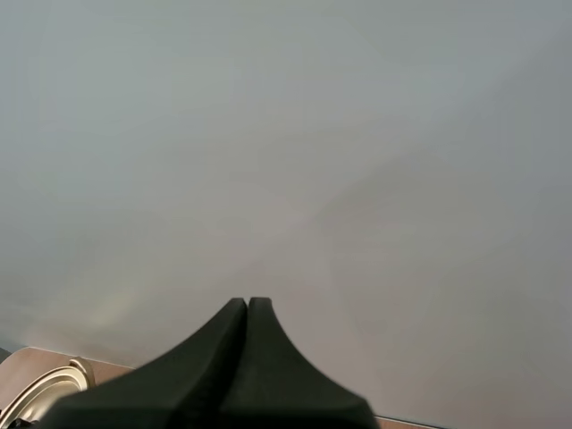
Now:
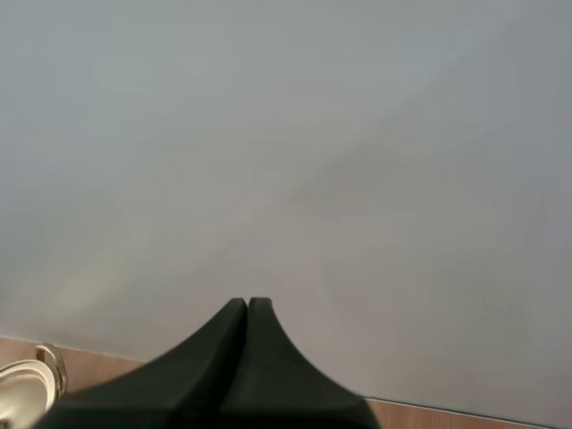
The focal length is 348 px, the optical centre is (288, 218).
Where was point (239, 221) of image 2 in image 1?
[268, 238]
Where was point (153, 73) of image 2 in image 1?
[188, 99]
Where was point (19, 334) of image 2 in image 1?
[55, 346]
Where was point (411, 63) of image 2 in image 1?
[440, 83]
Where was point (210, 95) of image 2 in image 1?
[242, 118]
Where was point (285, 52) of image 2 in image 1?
[314, 76]
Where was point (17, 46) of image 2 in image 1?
[66, 79]
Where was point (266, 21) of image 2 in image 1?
[296, 47]
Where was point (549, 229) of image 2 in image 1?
out of view
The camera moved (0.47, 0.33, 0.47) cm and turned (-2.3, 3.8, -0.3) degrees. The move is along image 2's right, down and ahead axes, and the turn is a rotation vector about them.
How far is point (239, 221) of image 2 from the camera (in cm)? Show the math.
In image 1: (268, 238)
Lens distortion: small
Corrected for the turn = (268, 238) rotated by (2.3, -3.8, 0.3) degrees = (245, 224)
Parallax in x = 245 − 239 = 6 px, too small to triangulate
Estimated depth ≈ 30.5 cm
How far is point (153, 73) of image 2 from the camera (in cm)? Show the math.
In image 1: (188, 99)
Lens distortion: small
Corrected for the turn = (188, 99) rotated by (2.3, -3.8, 0.3) degrees = (161, 80)
Parallax in x = 161 − 153 = 8 px, too small to triangulate
Estimated depth ≈ 24.4 cm
